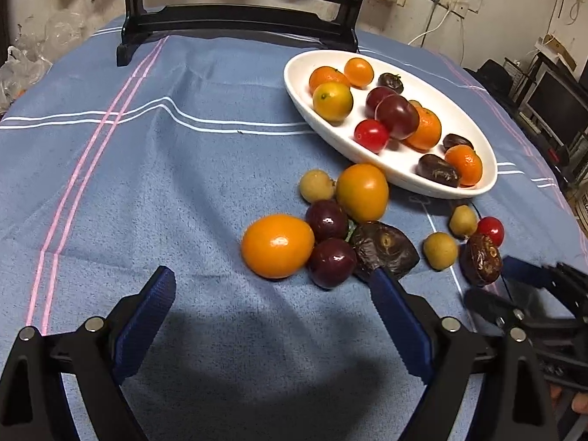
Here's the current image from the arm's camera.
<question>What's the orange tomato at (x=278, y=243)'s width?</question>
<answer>About 3.5 centimetres.</answer>
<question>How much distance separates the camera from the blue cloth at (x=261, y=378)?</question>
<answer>About 10.8 centimetres.</answer>
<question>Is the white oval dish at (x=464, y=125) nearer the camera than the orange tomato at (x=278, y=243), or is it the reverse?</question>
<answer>The orange tomato.</answer>
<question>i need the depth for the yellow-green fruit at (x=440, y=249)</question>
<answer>About 15.5 centimetres.</answer>
